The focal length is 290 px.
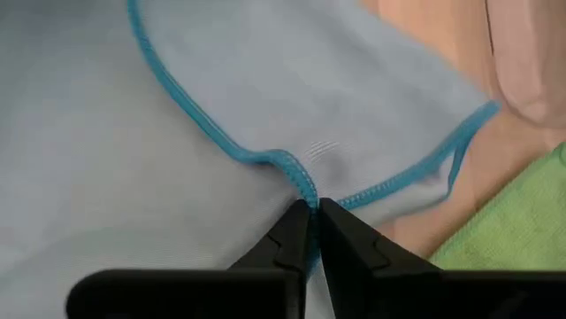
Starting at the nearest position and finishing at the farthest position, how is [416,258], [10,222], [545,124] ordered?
[416,258] < [10,222] < [545,124]

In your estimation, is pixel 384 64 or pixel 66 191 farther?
pixel 384 64

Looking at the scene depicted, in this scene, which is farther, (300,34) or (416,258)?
(300,34)

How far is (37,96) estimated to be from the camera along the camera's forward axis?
5.55 inches

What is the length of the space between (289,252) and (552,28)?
227 mm

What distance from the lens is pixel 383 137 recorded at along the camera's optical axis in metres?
0.149

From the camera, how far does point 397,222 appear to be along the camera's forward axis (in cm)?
14.7

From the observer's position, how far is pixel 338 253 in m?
0.080

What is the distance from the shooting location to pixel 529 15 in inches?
7.05

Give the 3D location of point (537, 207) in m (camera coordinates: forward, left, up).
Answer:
(0.151, -0.135, -0.025)

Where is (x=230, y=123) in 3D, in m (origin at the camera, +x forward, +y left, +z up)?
(0.147, 0.028, 0.019)

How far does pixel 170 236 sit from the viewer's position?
13.5cm

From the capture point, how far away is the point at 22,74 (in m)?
0.142

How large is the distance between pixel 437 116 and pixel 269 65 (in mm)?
95

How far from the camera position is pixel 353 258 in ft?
0.221

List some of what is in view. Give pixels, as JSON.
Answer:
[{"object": "teal hem", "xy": [299, 177]}]

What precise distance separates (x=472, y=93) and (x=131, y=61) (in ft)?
0.611

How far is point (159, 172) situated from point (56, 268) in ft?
0.200
